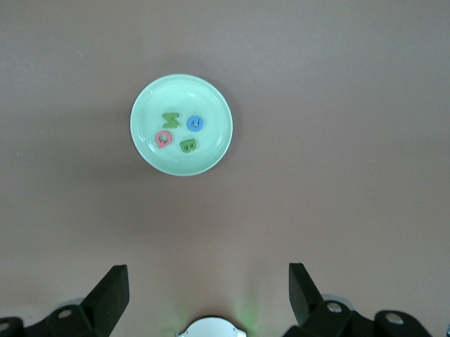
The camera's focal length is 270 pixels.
**What's the depth of the mint green plate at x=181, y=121 in this frame?**
Approx. 0.548 m

**left or right to line up w/ the mint green plate?**
Left

**Please report the up or down distance, in the wrist camera image, between the gripper's pointing line and the mint green plate.**
Up 0.112 m

